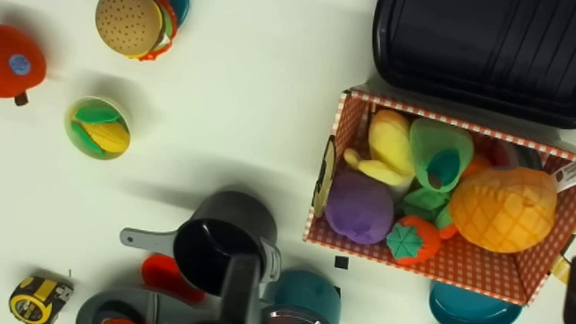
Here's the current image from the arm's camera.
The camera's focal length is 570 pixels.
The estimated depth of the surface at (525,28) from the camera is five hundred fifty-five millimetres.
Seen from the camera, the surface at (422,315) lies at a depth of seven hundred fifty-five millimetres.
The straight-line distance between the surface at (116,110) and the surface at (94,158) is one hundred six millimetres.
